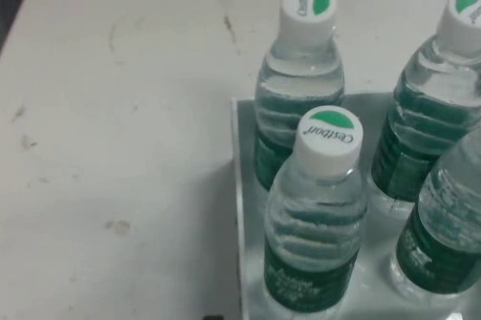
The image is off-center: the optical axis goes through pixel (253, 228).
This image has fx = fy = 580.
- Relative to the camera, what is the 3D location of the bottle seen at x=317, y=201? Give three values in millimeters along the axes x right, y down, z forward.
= (35, -15, 313)
